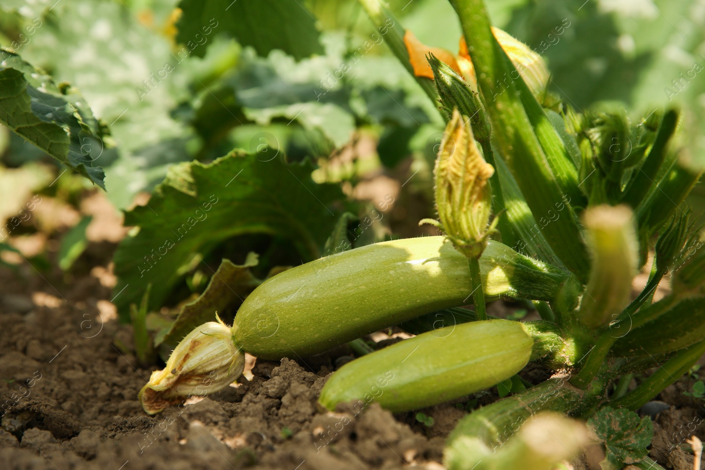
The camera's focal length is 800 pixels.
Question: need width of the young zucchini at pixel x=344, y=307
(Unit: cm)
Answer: 4.4cm

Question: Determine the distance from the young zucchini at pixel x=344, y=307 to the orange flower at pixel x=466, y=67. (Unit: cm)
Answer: 15.9cm

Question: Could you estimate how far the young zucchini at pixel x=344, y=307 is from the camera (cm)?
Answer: 41.2cm

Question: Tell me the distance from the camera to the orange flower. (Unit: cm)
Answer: 46.1cm

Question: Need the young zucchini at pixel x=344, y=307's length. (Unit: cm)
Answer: 22.7cm

